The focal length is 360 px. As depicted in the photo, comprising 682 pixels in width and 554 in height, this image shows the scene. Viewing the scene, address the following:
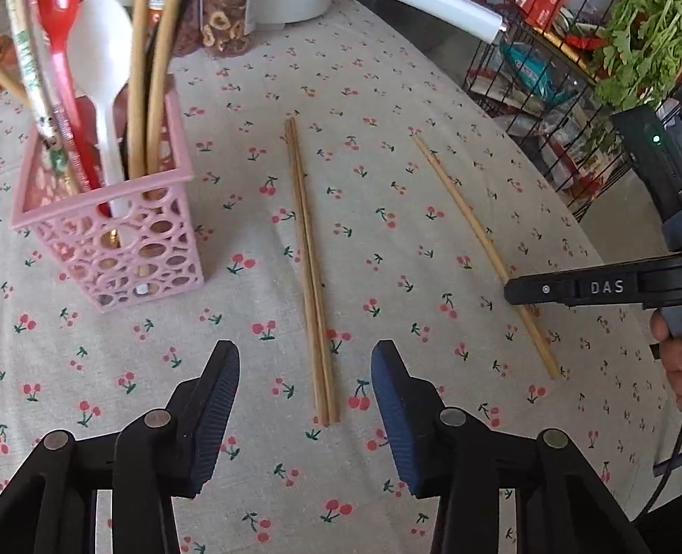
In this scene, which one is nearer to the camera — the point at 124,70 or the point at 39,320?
the point at 124,70

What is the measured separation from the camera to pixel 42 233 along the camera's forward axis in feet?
0.34

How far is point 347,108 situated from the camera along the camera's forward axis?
30.9cm

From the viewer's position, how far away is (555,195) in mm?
322

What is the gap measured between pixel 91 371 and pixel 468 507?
197 millimetres

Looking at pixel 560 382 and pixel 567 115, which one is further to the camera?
pixel 567 115

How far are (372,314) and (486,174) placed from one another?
0.19 meters

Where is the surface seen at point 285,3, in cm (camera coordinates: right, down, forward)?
(-5.6, -30.9, 31.4)

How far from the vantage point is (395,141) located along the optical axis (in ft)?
0.99

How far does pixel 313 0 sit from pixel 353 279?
13.80 inches

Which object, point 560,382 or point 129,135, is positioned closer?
point 129,135

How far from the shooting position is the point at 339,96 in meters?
0.32

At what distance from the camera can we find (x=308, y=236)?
0.23m

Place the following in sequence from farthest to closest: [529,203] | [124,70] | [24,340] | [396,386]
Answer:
[529,203]
[24,340]
[124,70]
[396,386]

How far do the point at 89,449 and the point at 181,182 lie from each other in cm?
9.3

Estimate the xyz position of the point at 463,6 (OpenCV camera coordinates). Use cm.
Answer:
(14.4, -29.2, 29.2)

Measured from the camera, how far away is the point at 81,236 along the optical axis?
0.12 m

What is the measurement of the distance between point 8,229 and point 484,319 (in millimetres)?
356

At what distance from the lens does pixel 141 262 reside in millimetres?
154

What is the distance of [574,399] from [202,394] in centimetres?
25.8

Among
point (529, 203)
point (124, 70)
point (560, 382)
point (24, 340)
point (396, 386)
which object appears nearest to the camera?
point (396, 386)

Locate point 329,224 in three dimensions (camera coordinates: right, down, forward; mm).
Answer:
(-7, -36, 243)

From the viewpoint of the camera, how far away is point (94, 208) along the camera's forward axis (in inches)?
4.28
